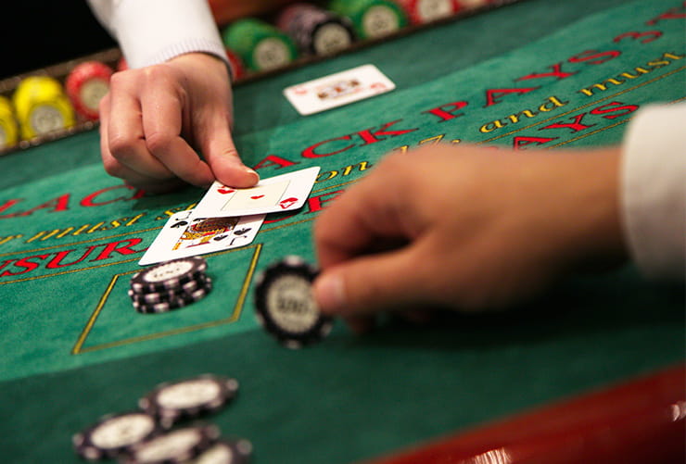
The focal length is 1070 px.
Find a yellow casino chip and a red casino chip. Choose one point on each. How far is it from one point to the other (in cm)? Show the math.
Yellow casino chip: pixel (42, 106), depth: about 66.7 cm
Red casino chip: pixel (88, 87), depth: about 68.7 cm
Offset across the image: about 2.8 cm
Depth offset = 68.7 - 66.7 = 2.0 cm
Total distance = sqrt(offset across the image^2 + depth offset^2) = sqrt(2.8^2 + 2.0^2) = 3.4 cm
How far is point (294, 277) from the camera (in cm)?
34.8
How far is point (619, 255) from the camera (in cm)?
32.9
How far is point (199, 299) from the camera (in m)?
0.385
